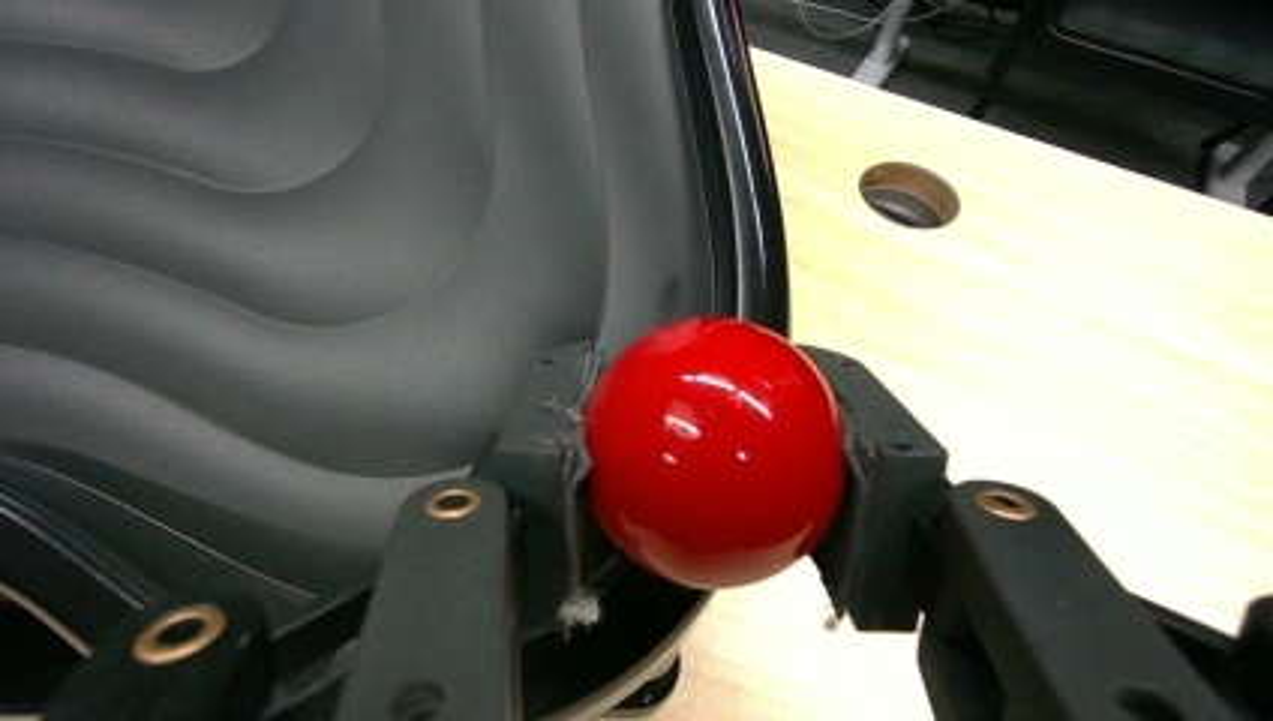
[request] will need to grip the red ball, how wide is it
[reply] Something like 0.031 m.
